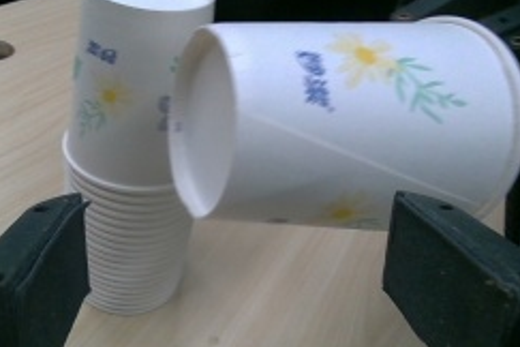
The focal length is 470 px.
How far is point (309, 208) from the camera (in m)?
0.132
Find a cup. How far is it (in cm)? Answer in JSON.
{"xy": [360, 123], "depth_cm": 11.9}
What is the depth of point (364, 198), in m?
0.130
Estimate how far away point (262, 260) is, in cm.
32.9
